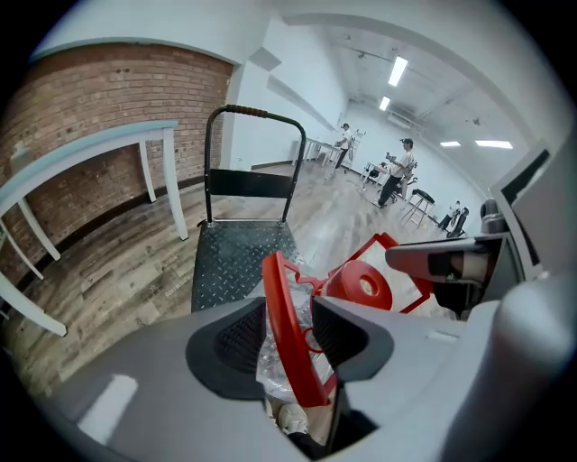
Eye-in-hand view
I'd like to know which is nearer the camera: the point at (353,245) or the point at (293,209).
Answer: The point at (353,245)
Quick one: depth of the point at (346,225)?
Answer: 1.52 m
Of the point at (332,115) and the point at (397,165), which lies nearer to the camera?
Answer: The point at (397,165)
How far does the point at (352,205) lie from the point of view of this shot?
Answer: 2.08 m
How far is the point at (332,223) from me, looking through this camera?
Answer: 1.46 m
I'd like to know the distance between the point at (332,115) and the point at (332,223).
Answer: 4.17 m
